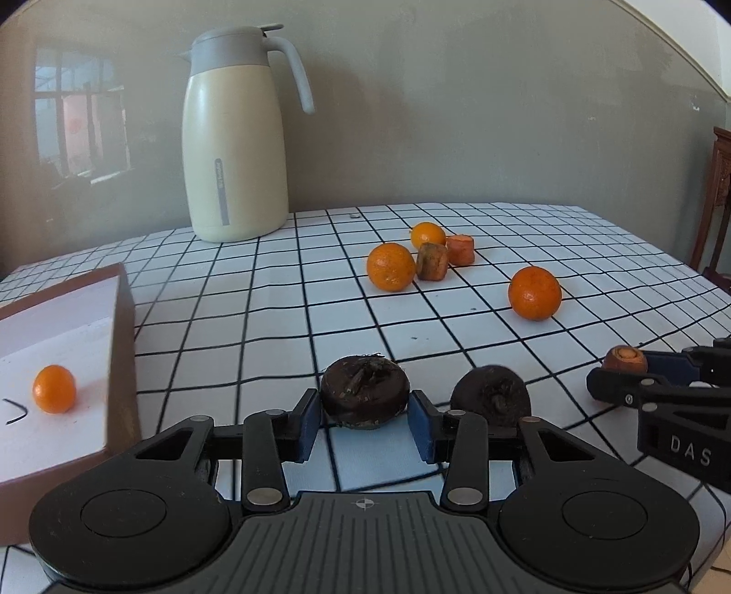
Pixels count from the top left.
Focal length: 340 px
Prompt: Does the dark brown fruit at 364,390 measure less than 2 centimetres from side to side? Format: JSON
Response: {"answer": false}

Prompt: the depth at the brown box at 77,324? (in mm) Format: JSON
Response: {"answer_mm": 232}

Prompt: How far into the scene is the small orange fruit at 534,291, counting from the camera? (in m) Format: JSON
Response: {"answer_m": 0.233}

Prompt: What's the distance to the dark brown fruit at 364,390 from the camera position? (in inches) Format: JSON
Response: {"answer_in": 5.6}

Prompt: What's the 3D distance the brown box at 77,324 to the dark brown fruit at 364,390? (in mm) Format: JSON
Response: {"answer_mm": 280}

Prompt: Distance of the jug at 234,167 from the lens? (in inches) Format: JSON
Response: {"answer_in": 13.7}

